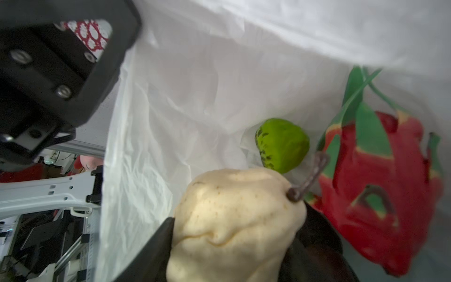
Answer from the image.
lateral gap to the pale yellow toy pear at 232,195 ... Right by 0.5 centimeters
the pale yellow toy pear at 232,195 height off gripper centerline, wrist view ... Up by 3.3 centimeters
